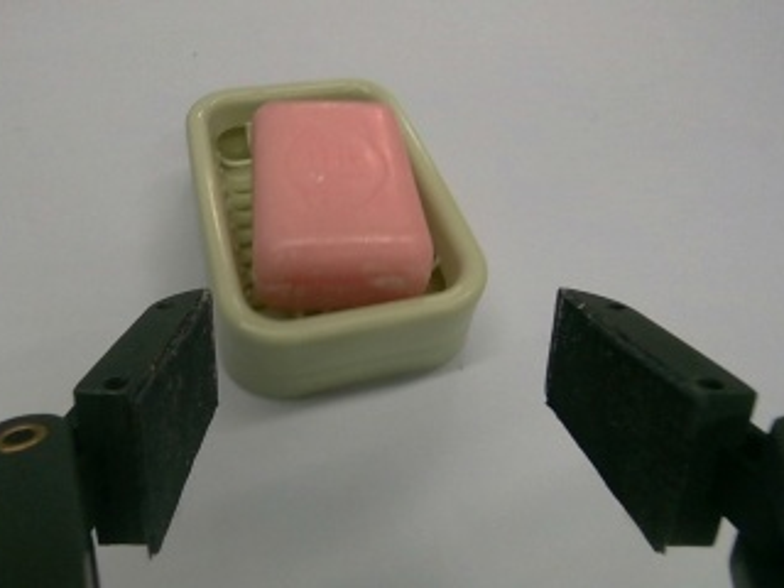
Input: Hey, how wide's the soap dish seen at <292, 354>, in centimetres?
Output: 8.4
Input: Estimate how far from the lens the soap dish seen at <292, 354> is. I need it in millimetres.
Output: 155
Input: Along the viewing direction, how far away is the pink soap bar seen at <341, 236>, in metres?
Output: 0.157
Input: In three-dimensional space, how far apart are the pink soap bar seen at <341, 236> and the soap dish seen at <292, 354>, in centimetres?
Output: 3.7
